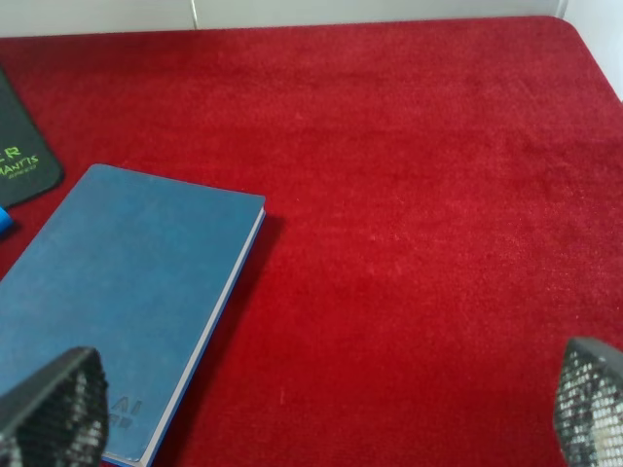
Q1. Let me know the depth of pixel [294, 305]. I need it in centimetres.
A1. ~42.4 centimetres.

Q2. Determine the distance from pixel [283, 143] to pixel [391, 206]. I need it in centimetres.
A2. ~12.0 centimetres.

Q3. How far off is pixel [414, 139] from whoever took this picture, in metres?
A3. ~0.538 metres.

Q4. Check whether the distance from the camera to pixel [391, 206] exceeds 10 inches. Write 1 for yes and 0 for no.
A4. 1

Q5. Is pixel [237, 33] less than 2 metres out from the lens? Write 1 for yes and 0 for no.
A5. 1

